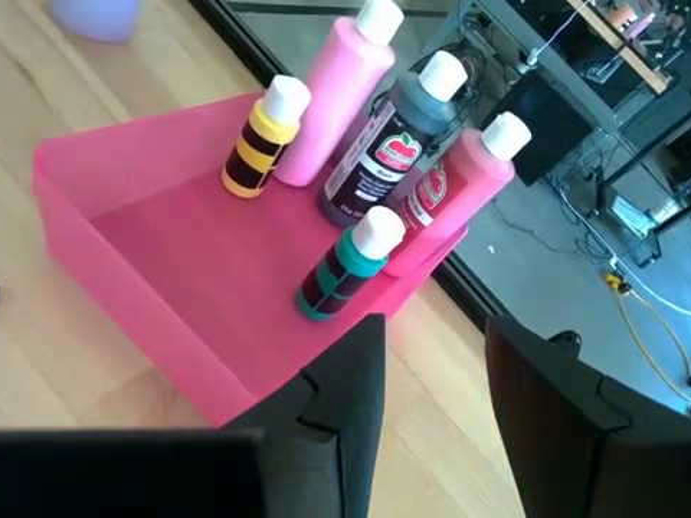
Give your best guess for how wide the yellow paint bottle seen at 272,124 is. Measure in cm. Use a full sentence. The true width of the yellow paint bottle seen at 272,124 is 3.1 centimetres.
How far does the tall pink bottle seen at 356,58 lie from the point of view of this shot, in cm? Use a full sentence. The distance between the lens and the tall pink bottle seen at 356,58 is 31.8 centimetres.
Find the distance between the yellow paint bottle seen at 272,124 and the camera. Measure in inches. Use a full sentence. In this image, the depth of the yellow paint bottle seen at 272,124 is roughly 12.6 inches.
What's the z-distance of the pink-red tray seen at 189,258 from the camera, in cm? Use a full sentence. From the lens, the pink-red tray seen at 189,258 is about 31.1 centimetres away.
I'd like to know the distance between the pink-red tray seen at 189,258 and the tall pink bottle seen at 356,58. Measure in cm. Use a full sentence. Going straight from the pink-red tray seen at 189,258 to the tall pink bottle seen at 356,58 covers 17.6 centimetres.
